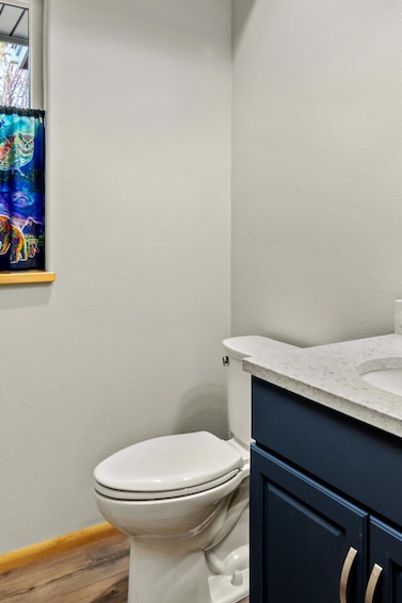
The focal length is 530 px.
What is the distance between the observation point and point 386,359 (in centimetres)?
129

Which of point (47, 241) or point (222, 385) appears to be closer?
point (47, 241)

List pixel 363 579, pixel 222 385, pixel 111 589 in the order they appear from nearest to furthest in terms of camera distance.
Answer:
pixel 363 579, pixel 111 589, pixel 222 385

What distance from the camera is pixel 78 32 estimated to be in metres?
1.99

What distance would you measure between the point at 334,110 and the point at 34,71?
115 centimetres

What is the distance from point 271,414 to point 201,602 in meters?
0.90

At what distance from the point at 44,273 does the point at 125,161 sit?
552mm

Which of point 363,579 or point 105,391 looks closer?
point 363,579

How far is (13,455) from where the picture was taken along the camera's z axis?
81.8 inches

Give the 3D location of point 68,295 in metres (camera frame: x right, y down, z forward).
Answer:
(-0.51, -0.03, 2.11)

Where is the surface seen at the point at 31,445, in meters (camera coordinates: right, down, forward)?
(-0.63, 0.53, 2.10)

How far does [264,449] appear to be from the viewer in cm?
128

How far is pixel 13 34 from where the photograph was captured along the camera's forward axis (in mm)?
1991

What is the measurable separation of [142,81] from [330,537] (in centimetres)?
180

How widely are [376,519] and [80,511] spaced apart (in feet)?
5.06

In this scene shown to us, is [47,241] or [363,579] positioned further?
[47,241]

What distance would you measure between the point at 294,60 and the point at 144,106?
0.64 meters

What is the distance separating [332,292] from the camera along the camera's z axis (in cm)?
189

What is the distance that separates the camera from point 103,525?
227 cm

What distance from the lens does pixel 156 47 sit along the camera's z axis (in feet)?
7.08

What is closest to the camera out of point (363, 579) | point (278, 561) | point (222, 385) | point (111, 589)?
point (363, 579)

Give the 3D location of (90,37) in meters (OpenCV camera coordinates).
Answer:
(-0.43, -1.03, 2.01)

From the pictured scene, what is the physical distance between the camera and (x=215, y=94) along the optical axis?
232 cm
